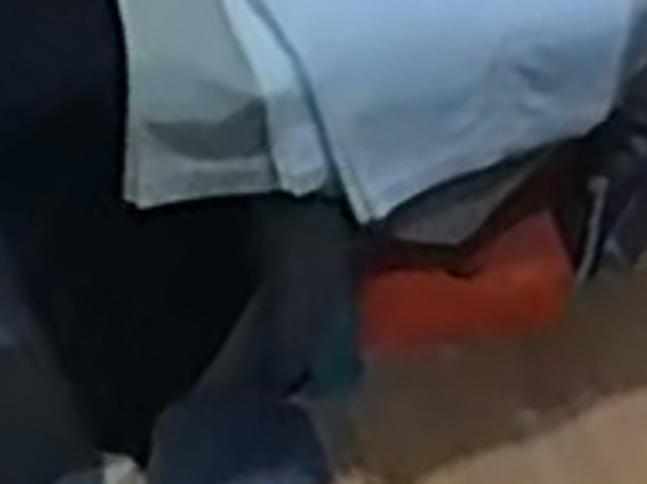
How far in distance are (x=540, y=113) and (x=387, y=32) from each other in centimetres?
15.6

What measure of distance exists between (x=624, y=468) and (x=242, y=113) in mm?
595

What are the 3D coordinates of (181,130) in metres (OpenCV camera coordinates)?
(-0.108, -0.085, 1.530)

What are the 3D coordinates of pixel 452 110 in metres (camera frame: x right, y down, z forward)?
(0.101, -0.104, 1.597)

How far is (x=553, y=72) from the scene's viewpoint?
64.53 inches

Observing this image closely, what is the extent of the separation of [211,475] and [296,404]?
0.102 meters

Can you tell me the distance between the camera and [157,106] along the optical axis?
4.980ft

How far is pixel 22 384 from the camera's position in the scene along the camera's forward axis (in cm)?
170.9

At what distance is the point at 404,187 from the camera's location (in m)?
1.619

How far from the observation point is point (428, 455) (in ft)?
6.318

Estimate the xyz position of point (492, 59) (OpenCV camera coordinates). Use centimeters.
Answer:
(13.4, -14.5, 160.9)

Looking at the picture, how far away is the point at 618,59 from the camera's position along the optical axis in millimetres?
1664

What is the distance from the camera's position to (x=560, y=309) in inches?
76.17

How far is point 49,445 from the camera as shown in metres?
1.800

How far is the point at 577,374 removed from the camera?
1.962m

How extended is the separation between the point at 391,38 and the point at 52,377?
0.423 meters
